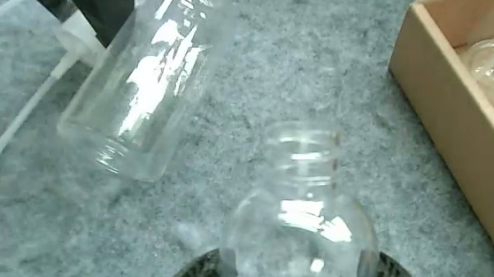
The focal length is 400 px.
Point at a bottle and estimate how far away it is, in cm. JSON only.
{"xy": [300, 251], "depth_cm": 10.7}
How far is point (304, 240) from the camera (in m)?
0.108
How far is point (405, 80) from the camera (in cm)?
19.3
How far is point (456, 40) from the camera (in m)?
0.206
